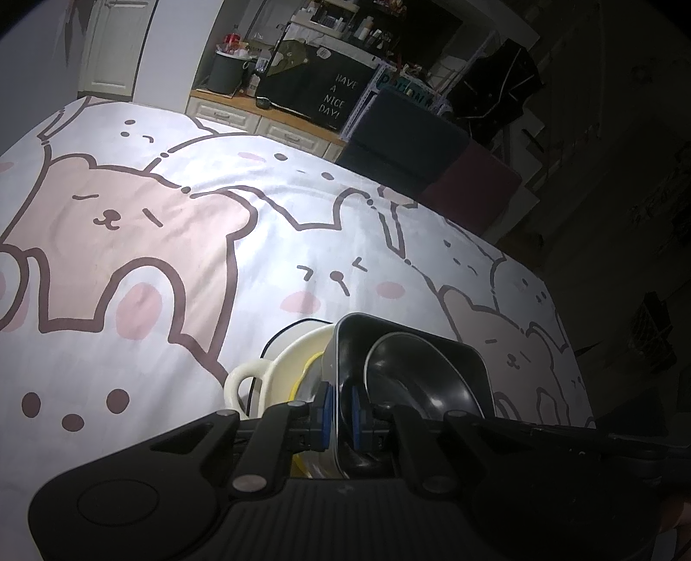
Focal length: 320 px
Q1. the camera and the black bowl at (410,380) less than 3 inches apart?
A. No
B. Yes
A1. A

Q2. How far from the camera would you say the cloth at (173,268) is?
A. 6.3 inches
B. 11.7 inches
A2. B

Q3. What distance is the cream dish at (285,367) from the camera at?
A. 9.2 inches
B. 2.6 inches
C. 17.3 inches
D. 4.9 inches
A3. A

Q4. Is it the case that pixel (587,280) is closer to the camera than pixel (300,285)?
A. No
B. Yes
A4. A

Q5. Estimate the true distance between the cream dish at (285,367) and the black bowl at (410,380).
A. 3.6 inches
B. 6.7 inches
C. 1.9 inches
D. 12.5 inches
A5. A

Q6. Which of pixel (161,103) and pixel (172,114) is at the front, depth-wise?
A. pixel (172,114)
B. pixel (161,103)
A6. A

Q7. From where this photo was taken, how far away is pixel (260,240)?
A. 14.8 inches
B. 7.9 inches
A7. A

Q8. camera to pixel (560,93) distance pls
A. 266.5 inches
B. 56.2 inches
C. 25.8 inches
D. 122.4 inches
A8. B

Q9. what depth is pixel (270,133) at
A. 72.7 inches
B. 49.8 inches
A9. A

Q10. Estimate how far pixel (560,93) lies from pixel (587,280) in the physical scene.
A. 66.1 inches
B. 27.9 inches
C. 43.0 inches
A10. A

